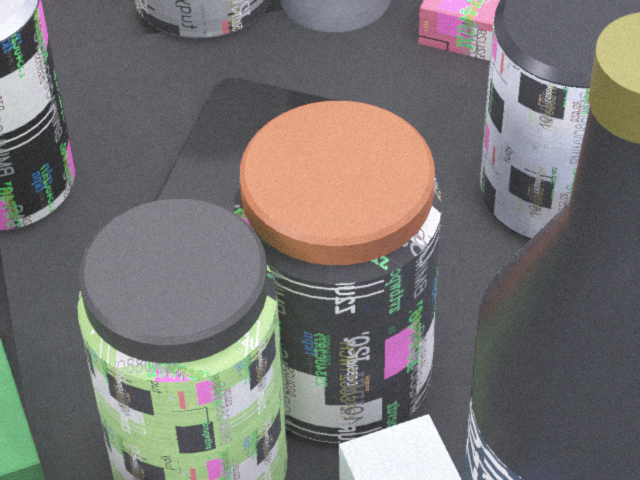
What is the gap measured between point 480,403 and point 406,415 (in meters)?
0.18

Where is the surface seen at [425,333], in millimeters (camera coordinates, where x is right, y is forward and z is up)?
(42, 656, -37)

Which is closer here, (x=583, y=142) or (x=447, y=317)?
(x=583, y=142)

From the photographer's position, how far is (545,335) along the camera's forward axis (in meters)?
0.46

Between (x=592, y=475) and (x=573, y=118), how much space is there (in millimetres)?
235

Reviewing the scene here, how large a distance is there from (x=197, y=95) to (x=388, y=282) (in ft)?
0.81

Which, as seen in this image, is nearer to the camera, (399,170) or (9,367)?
(399,170)

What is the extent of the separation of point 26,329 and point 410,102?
0.731ft

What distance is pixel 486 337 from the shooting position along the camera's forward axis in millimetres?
487

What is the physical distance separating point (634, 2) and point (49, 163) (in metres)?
0.27

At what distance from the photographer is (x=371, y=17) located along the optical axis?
0.85 meters

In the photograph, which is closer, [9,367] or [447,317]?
[9,367]

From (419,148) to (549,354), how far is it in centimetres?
16.6

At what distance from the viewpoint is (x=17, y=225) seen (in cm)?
75.9

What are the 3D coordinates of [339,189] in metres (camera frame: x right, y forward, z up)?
(0.007, 0.601, 0.019)

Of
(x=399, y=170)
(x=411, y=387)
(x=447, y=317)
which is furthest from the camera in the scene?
(x=447, y=317)

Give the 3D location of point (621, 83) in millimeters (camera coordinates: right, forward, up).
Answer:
(73, 397, 38)

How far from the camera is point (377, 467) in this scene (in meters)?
0.64

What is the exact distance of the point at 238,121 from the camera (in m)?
0.80

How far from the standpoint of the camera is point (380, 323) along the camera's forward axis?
24.50 inches

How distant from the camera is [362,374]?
0.64m

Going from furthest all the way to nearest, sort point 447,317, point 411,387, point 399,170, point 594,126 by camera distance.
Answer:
point 447,317, point 411,387, point 399,170, point 594,126

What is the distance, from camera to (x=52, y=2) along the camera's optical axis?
866 millimetres
